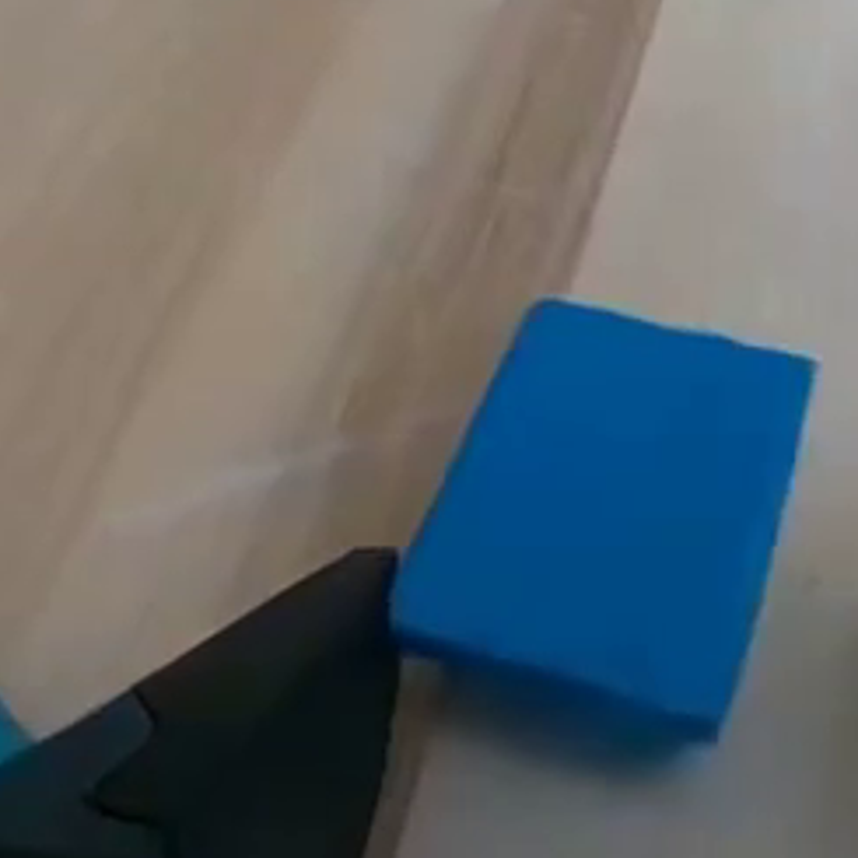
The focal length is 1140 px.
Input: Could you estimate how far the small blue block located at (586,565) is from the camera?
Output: 0.097 meters.
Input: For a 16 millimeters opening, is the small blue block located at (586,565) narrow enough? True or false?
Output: False
